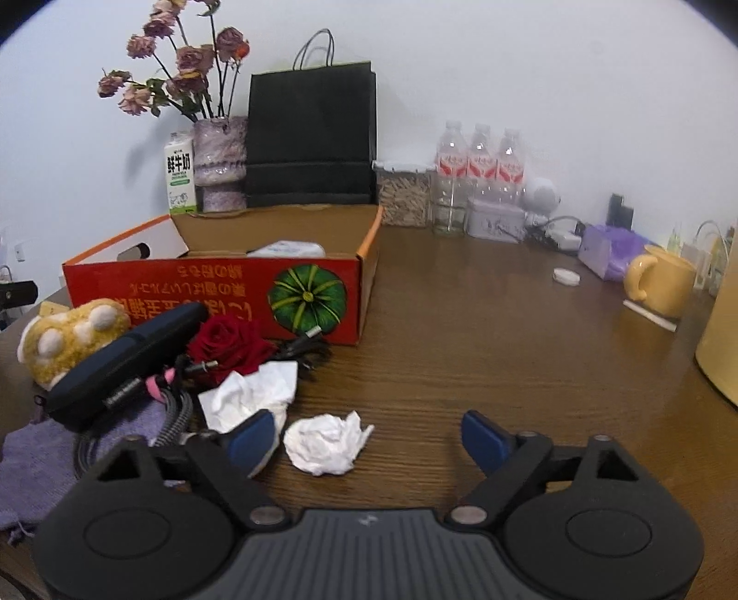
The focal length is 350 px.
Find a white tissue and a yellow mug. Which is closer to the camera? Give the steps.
White tissue: pixel (321, 444), depth ≈ 16.2 cm
Yellow mug: pixel (659, 280), depth ≈ 33.8 cm
Compare the depths: 16.2 < 33.8
Answer: white tissue
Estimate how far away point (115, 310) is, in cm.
21.9
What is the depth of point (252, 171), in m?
0.610
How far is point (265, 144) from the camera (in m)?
0.583
